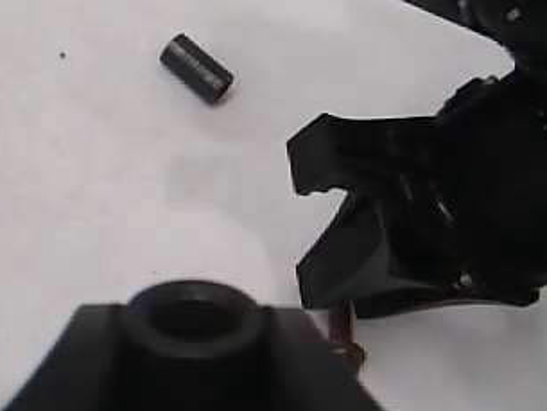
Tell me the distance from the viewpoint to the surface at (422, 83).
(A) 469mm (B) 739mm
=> A
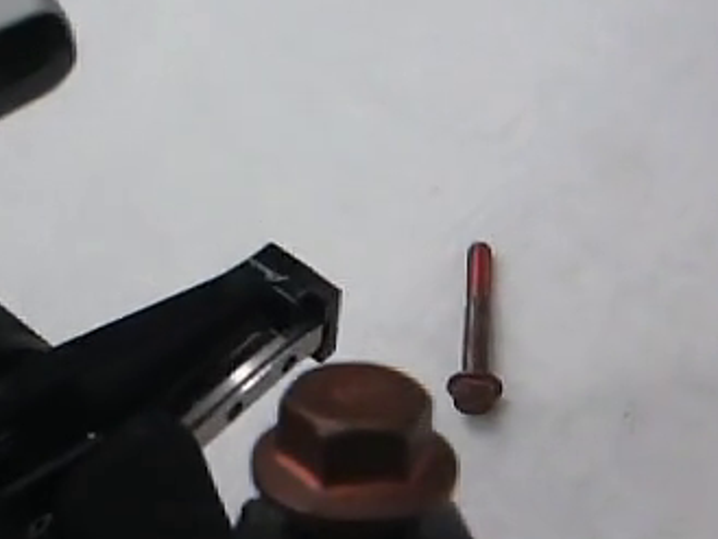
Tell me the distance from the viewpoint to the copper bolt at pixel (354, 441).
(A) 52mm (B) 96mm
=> B
